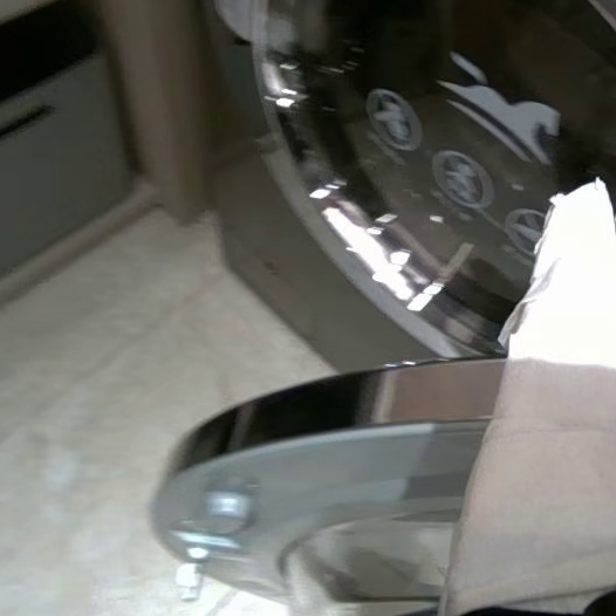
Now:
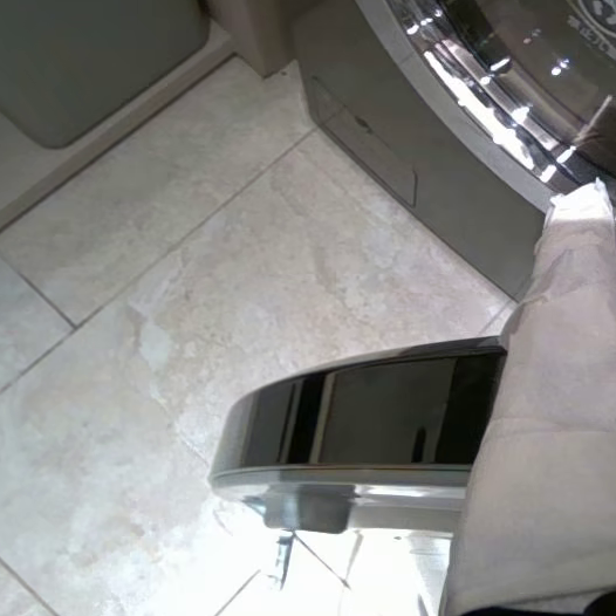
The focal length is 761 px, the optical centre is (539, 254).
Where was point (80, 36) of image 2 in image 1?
[23, 189]
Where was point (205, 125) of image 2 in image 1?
[124, 266]
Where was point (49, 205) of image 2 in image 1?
out of view
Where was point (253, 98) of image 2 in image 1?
[171, 243]
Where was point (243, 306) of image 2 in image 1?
[146, 430]
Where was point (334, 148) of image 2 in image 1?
[242, 287]
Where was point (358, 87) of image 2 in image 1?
[268, 236]
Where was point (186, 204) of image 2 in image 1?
[100, 336]
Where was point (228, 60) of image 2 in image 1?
[151, 209]
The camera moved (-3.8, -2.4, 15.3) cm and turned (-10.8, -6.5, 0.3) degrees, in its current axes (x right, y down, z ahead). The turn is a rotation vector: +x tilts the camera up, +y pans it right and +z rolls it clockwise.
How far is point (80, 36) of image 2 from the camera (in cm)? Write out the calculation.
In image 1: (23, 189)
Lens distortion: small
Corrected for the turn = (23, 189) rotated by (10.8, 6.5, -0.3) degrees = (126, 52)
Parallax in x = 126 - 80 = 46 px
Pixels from centre = 126 - 539 = -413 px
Depth = (focal length * move right - pixels from centre * move ahead) / parallax = (761 * (-3.8) - (-413) * 15.3) / 46 = (-2891.8 - (-6318.9)) / 46 = 3427.1 / 46 = 74.5 cm
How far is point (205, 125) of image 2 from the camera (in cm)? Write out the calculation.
In image 1: (124, 266)
Lens distortion: small
Corrected for the turn = (124, 266) rotated by (10.8, 6.5, -0.3) degrees = (225, 126)
Parallax in x = 225 - 205 = 20 px
Pixels from centre = 225 - 539 = -314 px
Depth = (focal length * move right - pixels from centre * move ahead) / parallax = (761 * (-3.8) - (-314) * 15.3) / 20 = (-2891.8 - (-4804.2)) / 20 = 1912.4 / 20 = 95.6 cm
